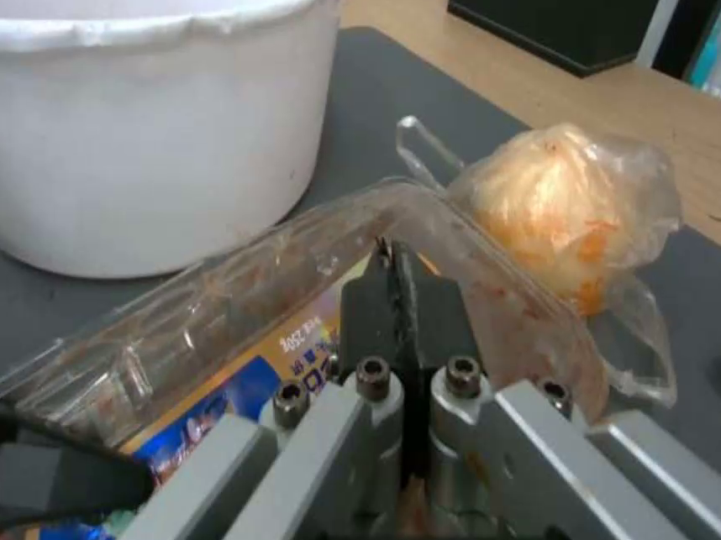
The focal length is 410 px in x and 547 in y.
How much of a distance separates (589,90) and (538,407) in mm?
390

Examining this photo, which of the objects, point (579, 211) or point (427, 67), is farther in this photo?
point (427, 67)

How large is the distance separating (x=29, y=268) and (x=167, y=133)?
0.103 metres

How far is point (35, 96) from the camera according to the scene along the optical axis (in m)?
0.138

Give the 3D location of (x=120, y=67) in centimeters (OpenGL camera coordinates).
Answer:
(-8.2, 5.2, -13.8)

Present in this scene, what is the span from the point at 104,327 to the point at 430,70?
0.311m

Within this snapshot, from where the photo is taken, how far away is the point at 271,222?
0.744 feet

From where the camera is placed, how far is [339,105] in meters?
0.323

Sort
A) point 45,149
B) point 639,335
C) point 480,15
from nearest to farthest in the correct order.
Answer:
point 45,149
point 639,335
point 480,15

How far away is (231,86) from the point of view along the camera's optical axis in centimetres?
16.4

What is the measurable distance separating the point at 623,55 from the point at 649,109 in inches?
5.41

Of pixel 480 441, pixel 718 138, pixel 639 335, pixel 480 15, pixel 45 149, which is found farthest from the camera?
pixel 480 15

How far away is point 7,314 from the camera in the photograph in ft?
0.592

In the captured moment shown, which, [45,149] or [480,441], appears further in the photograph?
[45,149]

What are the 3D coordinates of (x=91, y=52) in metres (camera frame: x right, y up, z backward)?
(-0.088, 0.053, -0.133)

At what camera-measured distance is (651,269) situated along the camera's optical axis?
0.739 ft

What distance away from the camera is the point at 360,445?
79 mm

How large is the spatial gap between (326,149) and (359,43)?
0.558 ft

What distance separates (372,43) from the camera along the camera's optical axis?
41.2 cm

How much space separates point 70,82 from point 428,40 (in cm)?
36.9

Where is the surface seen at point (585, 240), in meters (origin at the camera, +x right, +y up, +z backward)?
(0.103, 0.010, -0.187)

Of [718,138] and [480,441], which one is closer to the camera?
[480,441]

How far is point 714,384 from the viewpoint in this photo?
0.180 m
